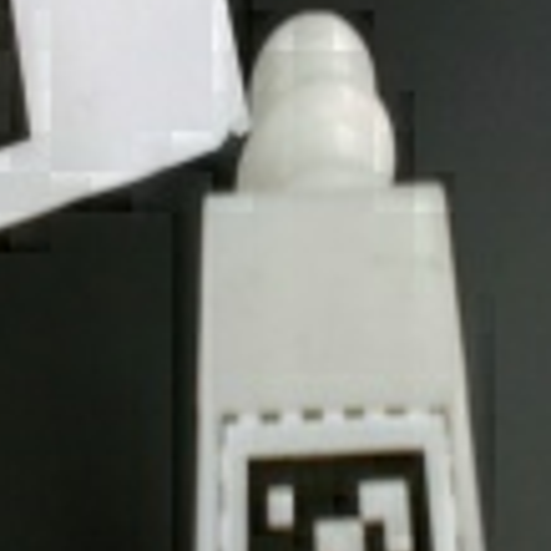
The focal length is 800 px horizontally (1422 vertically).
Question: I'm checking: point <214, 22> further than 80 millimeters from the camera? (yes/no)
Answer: yes

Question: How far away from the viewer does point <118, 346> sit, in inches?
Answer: 7.0

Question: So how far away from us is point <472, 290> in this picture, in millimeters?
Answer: 190

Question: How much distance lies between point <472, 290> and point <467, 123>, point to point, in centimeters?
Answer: 2.6

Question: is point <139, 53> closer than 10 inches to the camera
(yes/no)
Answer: yes

